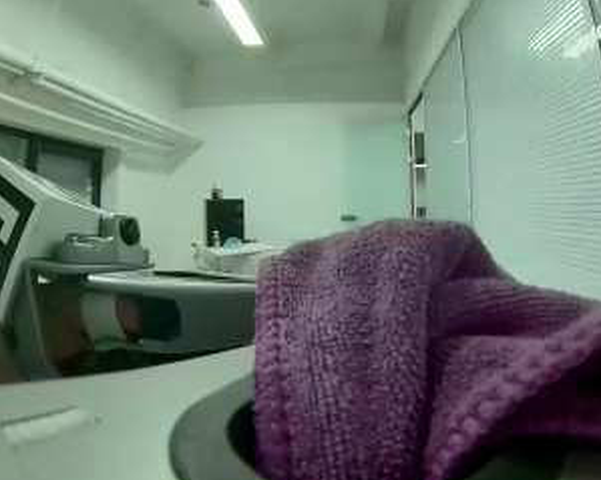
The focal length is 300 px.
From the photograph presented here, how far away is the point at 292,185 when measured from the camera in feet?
12.733

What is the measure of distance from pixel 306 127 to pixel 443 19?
227.1 centimetres

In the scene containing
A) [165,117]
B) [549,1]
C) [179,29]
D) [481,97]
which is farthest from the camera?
[165,117]

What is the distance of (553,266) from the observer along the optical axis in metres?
0.855

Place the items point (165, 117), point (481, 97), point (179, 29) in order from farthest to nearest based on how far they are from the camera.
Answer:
point (165, 117) → point (179, 29) → point (481, 97)

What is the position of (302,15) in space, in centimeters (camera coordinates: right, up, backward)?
(-10.1, 257.6, -297.2)

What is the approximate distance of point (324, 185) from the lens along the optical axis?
12.495 ft

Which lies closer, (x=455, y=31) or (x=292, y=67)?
(x=455, y=31)

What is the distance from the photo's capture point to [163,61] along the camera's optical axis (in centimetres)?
347.6

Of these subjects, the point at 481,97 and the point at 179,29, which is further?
the point at 179,29

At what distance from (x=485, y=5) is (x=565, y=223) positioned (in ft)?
4.141

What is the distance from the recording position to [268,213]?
397.9 cm

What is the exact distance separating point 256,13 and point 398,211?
2979mm

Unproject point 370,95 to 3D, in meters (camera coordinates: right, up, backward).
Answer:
(0.859, 1.869, -3.560)

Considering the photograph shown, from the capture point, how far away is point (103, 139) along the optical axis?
3.011m

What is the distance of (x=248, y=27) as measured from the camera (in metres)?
2.475

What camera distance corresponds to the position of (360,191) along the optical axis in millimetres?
3738

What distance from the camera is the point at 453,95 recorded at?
1781 millimetres

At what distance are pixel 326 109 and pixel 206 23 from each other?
1.859 metres

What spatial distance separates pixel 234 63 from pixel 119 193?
2241mm

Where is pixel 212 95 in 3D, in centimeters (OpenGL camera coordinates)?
(-129.3, 192.5, -394.8)

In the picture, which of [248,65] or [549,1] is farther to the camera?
[248,65]

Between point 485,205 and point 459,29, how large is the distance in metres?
1.227
